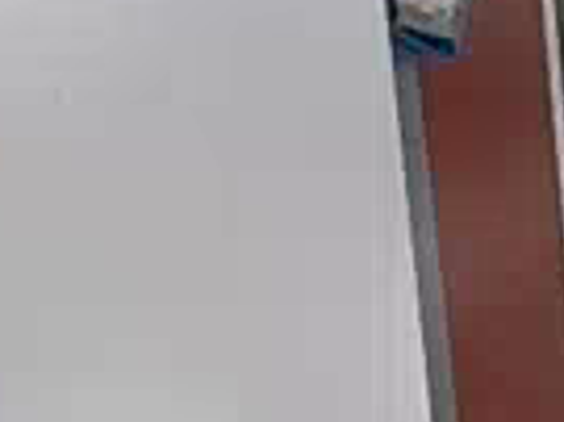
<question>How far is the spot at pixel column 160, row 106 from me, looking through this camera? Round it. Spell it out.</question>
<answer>Twenty-nine centimetres.</answer>
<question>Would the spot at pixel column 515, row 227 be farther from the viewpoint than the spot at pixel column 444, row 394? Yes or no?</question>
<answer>Yes.</answer>
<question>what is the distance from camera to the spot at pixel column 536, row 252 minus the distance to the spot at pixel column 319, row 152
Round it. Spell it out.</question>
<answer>Two hundred thirty-five centimetres.</answer>
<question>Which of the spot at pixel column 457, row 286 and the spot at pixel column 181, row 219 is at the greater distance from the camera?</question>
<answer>The spot at pixel column 457, row 286.</answer>
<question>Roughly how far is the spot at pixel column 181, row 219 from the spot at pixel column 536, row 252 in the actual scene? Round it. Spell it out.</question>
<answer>Two hundred fifty-four centimetres.</answer>
